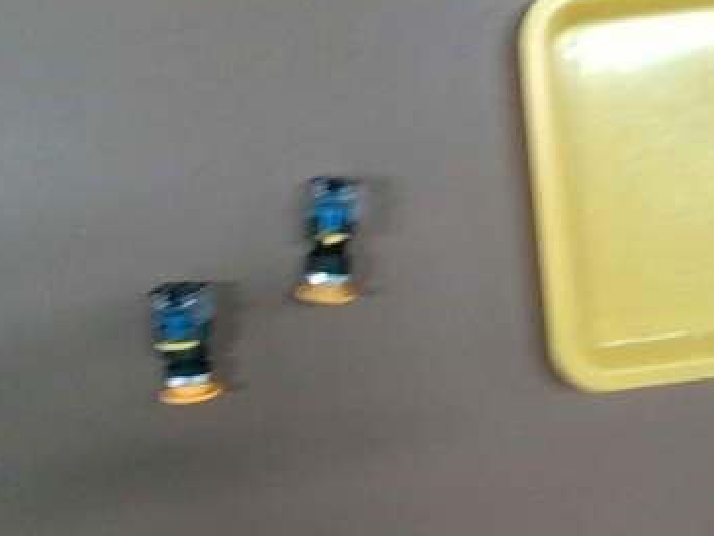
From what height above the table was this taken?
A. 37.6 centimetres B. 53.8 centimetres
B.
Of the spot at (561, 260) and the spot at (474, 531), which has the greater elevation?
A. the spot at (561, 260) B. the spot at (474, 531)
A.
